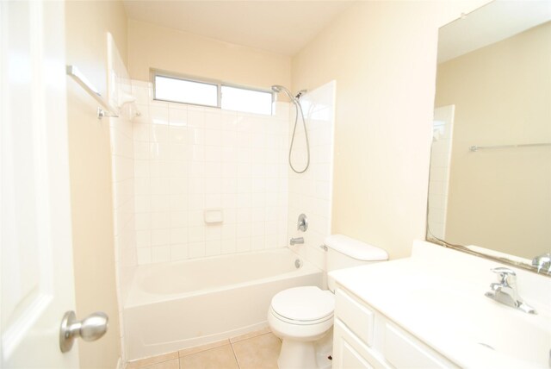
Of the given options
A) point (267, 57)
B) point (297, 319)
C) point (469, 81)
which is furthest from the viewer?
point (267, 57)

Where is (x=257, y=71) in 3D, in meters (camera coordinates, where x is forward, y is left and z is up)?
(2.42, 0.19, 1.18)

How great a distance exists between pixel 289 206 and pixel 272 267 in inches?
27.5

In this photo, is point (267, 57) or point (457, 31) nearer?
point (457, 31)

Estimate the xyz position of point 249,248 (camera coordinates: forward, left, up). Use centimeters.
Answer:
(253, 29, -70)

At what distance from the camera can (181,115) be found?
2.16m

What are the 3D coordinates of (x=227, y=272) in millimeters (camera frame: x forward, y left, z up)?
(2385, 495, -905)

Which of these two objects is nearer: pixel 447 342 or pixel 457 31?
pixel 447 342

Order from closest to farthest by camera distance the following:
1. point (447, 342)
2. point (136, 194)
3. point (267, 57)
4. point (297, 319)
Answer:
point (447, 342) → point (297, 319) → point (136, 194) → point (267, 57)

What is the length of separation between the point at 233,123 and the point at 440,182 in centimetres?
185

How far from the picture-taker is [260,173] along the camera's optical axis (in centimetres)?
252

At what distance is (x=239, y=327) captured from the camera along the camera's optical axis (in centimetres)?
181

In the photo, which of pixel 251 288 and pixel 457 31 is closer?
pixel 457 31

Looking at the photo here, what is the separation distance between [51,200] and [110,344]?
1.36 m

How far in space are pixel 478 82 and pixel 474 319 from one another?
97 centimetres

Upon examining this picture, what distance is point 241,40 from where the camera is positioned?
7.25 ft

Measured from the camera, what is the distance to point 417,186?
4.08 ft

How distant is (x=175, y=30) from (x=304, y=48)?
1.22 metres

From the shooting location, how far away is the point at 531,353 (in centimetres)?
70

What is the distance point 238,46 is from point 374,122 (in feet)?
5.34

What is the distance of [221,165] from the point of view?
2.35 metres

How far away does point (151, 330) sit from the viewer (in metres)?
1.58

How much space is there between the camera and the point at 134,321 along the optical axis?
5.05 feet
